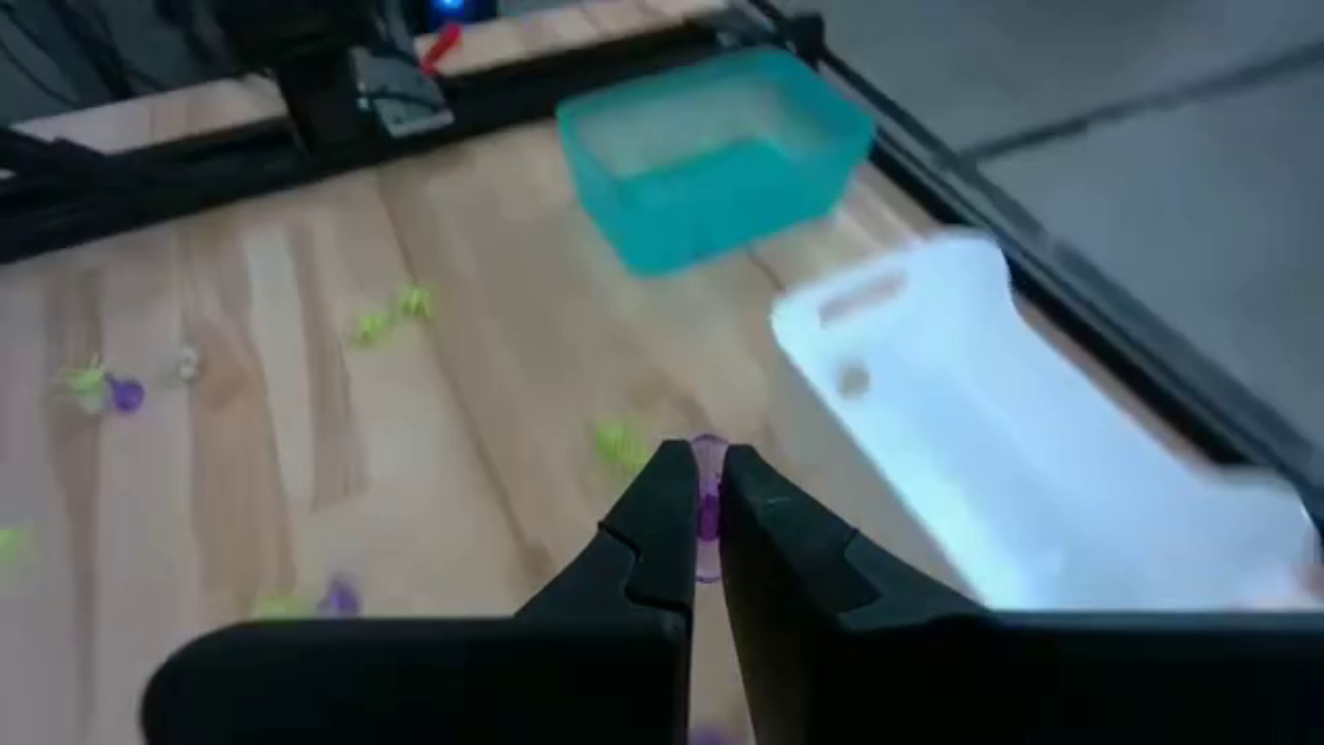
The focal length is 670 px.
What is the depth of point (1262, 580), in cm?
23.7
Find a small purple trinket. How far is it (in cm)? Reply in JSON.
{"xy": [127, 390], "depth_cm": 38.4}
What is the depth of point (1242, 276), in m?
1.64
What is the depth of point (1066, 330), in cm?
40.7
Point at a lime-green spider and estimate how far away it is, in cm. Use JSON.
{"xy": [416, 299], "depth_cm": 42.6}
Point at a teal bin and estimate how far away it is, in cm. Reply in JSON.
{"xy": [714, 147], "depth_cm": 53.0}
